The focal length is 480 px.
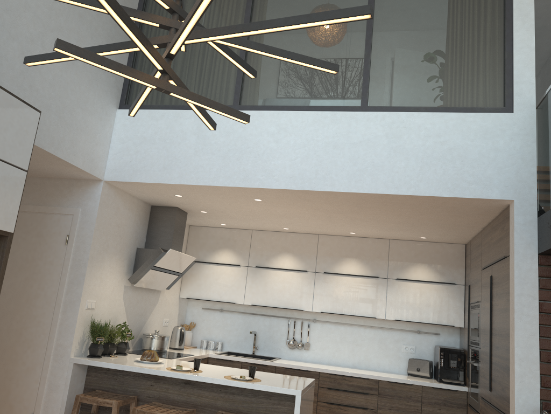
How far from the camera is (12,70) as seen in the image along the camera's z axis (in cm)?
324

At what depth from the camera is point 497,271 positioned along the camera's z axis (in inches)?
156

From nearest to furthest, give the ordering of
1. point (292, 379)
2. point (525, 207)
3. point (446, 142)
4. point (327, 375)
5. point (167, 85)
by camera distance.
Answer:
point (167, 85)
point (525, 207)
point (446, 142)
point (292, 379)
point (327, 375)

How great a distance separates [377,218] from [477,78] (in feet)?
5.10

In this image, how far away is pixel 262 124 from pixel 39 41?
1.81m

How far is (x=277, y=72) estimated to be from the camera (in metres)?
4.29

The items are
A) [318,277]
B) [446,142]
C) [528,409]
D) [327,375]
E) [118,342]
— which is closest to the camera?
[528,409]

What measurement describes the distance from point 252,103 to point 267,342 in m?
3.21

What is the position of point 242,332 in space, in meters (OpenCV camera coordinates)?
(-0.43, 1.63, 6.17)

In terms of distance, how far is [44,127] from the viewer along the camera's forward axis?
11.7 ft

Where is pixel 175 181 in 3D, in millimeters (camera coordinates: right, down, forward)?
(-883, -225, 4199)

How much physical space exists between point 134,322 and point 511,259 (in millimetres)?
3664

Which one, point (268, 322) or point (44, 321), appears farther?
point (268, 322)

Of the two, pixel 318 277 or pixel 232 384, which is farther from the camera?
pixel 318 277

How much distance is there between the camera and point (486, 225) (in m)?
4.50

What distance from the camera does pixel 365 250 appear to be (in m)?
5.78

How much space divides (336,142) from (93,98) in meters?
2.13

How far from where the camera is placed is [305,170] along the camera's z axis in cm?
397

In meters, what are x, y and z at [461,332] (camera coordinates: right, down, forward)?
(2.16, 1.45, 5.54)

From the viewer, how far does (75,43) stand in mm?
3858

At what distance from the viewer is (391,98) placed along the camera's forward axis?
401 centimetres

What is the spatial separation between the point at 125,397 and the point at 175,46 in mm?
3416
